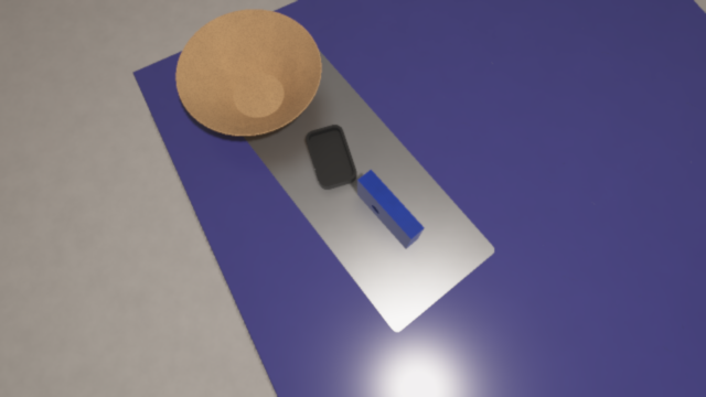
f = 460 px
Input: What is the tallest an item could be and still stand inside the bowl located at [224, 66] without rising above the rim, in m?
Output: around 0.08m
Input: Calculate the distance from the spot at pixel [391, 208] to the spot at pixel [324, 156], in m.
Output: around 0.17m
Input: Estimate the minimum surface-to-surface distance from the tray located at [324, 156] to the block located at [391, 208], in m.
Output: around 0.02m
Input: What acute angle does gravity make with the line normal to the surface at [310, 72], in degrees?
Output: around 48°
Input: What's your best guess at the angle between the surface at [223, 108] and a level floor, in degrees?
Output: around 48°
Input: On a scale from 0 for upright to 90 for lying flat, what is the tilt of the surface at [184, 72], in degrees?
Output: around 41°
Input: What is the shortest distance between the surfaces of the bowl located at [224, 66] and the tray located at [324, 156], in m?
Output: around 0.05m
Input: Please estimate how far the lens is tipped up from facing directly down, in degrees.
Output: around 18°
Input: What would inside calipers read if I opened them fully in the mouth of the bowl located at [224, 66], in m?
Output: around 0.23m
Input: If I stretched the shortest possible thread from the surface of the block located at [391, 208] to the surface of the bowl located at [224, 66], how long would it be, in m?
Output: around 0.14m
